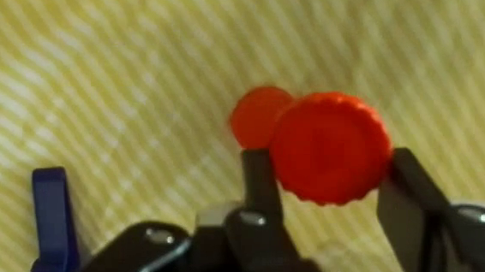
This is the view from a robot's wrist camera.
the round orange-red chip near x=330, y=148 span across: 2.9 centimetres
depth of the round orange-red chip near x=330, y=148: 15.6 centimetres
